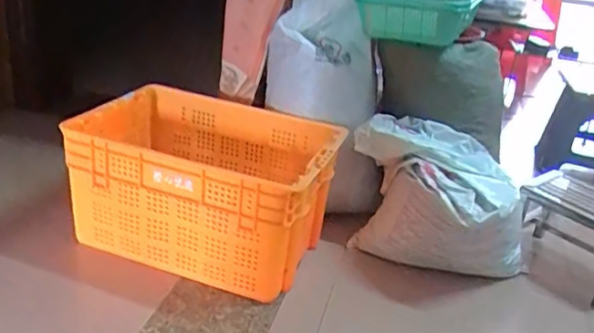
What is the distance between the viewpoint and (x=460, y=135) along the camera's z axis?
1565mm

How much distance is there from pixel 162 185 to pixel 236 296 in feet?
1.011

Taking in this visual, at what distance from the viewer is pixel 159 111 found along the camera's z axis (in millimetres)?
1626

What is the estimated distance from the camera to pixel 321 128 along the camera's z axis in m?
1.496

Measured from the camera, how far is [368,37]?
52.66 inches

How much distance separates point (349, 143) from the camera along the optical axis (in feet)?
5.053

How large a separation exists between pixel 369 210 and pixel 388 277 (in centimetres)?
22.9

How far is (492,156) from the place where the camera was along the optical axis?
5.377ft

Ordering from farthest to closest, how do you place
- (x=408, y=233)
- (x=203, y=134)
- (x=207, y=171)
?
(x=203, y=134) → (x=408, y=233) → (x=207, y=171)

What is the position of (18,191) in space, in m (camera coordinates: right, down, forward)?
(-1.018, 0.090, 2.089)

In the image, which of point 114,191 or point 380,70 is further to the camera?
point 380,70

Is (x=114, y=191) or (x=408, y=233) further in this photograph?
(x=408, y=233)

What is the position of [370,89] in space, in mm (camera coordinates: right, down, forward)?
(186, -192, 1432)

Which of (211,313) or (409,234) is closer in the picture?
(211,313)

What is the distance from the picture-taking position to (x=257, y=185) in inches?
45.36

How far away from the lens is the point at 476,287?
4.896ft

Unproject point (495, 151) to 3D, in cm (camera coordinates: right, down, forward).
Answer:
(57.0, -4.2, 164.3)

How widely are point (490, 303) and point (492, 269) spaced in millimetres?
87

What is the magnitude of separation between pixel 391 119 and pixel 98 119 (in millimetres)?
739

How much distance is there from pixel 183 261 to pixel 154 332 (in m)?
0.208

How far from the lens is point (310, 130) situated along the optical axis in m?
1.497

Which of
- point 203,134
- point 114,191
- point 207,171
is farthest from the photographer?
point 203,134

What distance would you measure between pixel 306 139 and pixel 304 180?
1.121 feet
